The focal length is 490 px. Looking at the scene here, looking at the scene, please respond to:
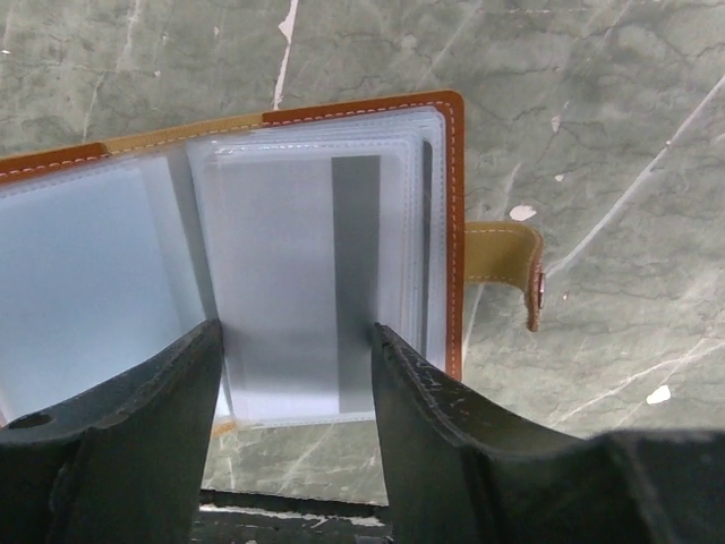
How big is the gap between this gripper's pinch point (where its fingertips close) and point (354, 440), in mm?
67

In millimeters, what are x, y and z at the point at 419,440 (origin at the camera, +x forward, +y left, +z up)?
(81, -9, -28)

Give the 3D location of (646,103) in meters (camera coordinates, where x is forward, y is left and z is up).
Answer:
(0.157, -0.086, 0.051)

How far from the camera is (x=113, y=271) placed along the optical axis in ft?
0.416

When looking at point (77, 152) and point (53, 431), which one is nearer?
point (53, 431)

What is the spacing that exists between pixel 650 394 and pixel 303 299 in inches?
6.07

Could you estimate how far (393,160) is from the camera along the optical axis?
5.19 inches

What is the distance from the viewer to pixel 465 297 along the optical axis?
174mm

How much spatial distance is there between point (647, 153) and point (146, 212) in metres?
0.154

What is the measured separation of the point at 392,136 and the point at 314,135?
0.021 m

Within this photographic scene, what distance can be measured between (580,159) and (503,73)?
0.038 metres

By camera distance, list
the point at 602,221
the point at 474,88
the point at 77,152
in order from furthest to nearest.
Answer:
the point at 602,221
the point at 474,88
the point at 77,152

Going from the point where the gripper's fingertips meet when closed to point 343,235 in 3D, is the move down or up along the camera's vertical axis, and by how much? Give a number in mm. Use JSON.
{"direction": "up", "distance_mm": 29}

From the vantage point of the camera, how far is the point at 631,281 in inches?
7.22

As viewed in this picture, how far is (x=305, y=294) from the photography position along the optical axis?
142 millimetres

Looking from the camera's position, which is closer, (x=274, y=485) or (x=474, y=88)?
(x=474, y=88)

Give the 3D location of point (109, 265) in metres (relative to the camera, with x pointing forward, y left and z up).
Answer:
(0.126, 0.068, 0.002)

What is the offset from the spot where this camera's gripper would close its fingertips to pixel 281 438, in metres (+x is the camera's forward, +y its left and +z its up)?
(0.038, 0.011, -0.046)

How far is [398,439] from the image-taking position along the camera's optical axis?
0.100 meters

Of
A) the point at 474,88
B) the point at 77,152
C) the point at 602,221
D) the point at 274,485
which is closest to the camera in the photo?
the point at 77,152

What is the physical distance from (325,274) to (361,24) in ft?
0.227

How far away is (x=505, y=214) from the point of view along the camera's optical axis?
0.164 m

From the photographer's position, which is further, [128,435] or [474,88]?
[474,88]

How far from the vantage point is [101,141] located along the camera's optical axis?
0.429 ft

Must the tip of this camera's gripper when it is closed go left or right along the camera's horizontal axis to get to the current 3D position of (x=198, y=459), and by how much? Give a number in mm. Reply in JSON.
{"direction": "left", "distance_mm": 19}

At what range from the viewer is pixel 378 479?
0.203 meters

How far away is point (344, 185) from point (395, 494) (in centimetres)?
7.6
